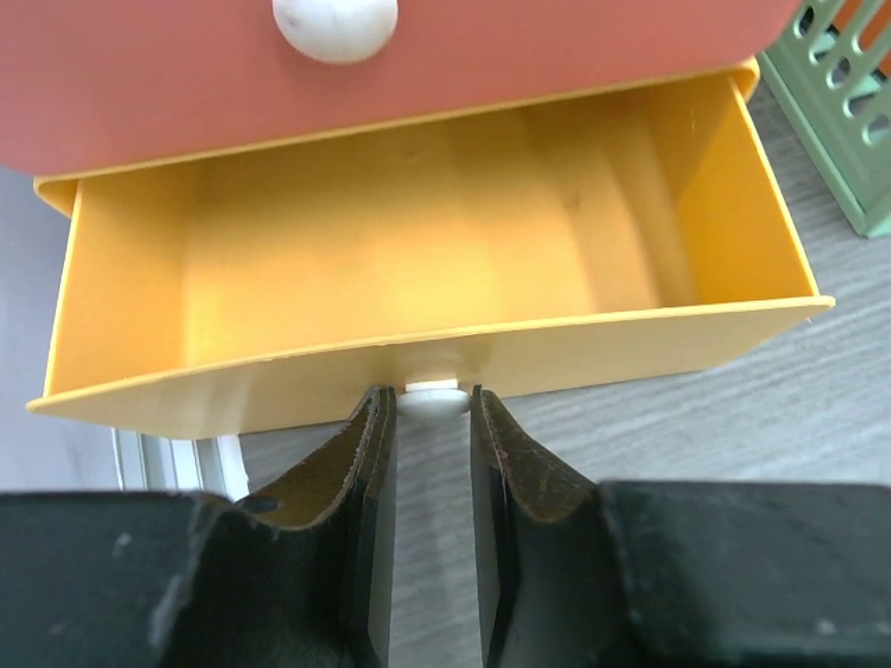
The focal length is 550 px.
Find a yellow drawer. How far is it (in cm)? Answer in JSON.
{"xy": [602, 237], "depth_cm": 20.4}
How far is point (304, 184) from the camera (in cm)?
22.3
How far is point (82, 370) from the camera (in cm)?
14.9
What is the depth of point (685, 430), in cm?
17.4
